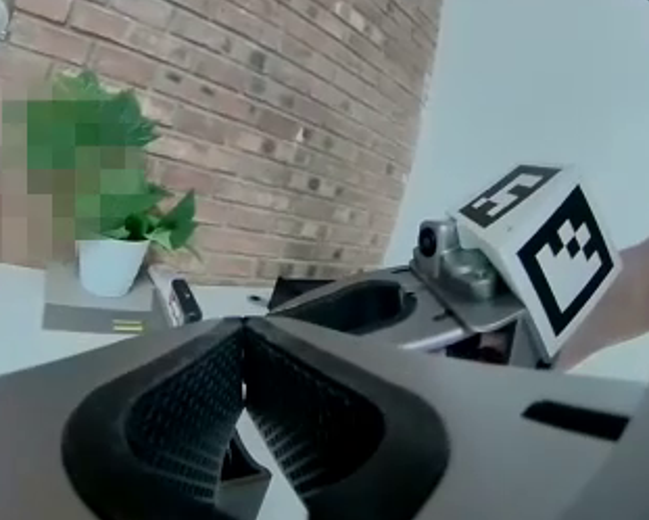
Estimate how far from the lens the spot at pixel (x=468, y=310) is.
A. 7.9 cm
B. 1.9 cm
C. 15.8 cm
D. 3.9 cm
C
Estimate how far from the lens the spot at pixel (x=322, y=214) is.
A. 87.6 cm
B. 136.9 cm
A
Estimate how far from the lens the spot at pixel (x=193, y=49) is.
A. 94.3 cm
B. 193.0 cm
C. 22.5 cm
D. 46.1 cm
D
Estimate how far from the lens the spot at pixel (x=92, y=55) is.
A. 34.8 cm
B. 22.1 cm
A
Estimate how far from the lens the spot at pixel (x=195, y=241) is.
A. 63.6 cm
B. 138.6 cm
A
Estimate how far from the lens the spot at pixel (x=324, y=40) is.
A. 30.3 cm
B. 13.9 cm
C. 143.9 cm
D. 66.0 cm
D
